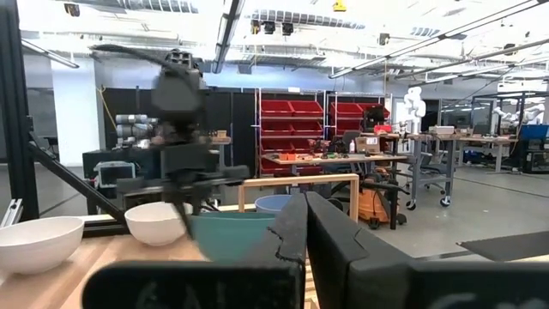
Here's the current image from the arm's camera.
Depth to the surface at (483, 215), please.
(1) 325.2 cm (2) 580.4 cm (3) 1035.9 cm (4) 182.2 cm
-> 1
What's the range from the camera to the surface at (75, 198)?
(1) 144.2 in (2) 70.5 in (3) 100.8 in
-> 1
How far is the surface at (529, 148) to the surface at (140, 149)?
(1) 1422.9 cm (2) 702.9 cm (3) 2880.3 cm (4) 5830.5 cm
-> 2
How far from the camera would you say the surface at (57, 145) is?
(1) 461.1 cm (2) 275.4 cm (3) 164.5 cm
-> 1
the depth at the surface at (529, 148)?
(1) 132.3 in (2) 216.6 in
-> 2
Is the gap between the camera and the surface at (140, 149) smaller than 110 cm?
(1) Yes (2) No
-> 2
